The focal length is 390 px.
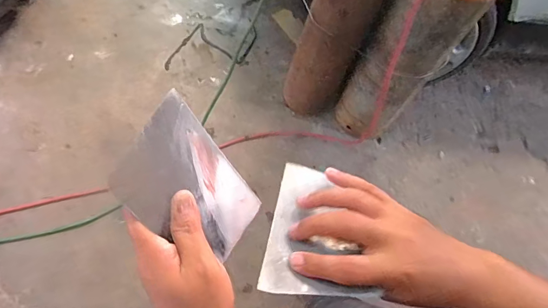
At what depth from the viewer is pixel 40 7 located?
1.790m

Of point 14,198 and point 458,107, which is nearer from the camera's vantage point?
point 14,198

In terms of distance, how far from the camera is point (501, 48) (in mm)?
1921

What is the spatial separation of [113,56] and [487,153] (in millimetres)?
1799

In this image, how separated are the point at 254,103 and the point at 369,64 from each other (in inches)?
22.05

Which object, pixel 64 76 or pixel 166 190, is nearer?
pixel 166 190

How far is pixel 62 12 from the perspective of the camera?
1.799 m

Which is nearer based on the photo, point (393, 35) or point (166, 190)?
point (166, 190)

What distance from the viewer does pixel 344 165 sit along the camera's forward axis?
1760 mm

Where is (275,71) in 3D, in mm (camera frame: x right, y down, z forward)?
(7, -406, 1936)

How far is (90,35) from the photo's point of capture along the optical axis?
5.841 ft

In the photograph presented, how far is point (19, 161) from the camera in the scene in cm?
150.9

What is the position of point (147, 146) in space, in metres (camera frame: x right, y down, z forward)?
(-0.094, -0.005, 0.284)

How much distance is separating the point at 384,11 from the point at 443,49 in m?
0.219

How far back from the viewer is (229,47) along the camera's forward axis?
6.206 feet

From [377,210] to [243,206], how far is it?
4.62 inches

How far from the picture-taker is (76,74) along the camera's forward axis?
5.618 feet

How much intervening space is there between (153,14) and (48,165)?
33.06 inches

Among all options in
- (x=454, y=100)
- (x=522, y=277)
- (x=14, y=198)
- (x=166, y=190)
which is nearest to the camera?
(x=166, y=190)

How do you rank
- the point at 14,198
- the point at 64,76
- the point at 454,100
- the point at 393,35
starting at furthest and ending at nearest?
the point at 454,100 > the point at 64,76 > the point at 14,198 > the point at 393,35

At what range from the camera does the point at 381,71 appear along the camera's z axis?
1382 millimetres

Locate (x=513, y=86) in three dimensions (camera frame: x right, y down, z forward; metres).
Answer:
(1.181, -0.331, 2.013)

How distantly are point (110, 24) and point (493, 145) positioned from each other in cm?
189.8
